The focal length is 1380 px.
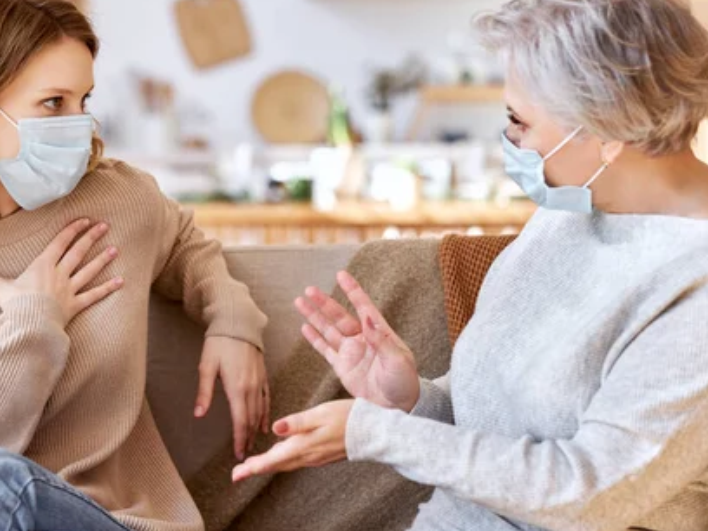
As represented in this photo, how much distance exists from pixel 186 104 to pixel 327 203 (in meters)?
2.65

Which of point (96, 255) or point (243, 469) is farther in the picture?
point (96, 255)

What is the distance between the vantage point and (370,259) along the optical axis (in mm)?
2008

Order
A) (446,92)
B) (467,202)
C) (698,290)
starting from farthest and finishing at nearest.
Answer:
(446,92), (467,202), (698,290)

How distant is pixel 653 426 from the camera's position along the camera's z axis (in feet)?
4.38

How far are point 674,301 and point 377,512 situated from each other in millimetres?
676

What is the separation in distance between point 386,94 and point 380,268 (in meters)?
4.73

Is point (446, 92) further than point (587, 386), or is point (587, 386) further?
point (446, 92)

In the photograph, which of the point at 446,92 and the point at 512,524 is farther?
the point at 446,92

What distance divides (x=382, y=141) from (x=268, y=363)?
15.2ft

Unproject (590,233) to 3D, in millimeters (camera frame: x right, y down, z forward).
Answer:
(265, -36, 1557)

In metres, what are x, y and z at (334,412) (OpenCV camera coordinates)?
(-0.02, 0.15, 1.43)

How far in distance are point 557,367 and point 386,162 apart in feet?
16.4

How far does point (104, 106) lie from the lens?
22.1 ft

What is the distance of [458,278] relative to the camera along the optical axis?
76.1 inches

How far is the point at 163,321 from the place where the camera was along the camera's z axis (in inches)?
79.2

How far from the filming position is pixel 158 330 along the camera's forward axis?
6.59 feet

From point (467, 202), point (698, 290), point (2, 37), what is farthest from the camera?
point (467, 202)

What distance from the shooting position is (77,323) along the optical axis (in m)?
1.76

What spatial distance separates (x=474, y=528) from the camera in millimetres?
1519

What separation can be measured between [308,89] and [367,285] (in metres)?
4.93

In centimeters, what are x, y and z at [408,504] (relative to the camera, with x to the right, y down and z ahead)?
(8, 33, 191)

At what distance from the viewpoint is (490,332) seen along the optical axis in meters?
1.57
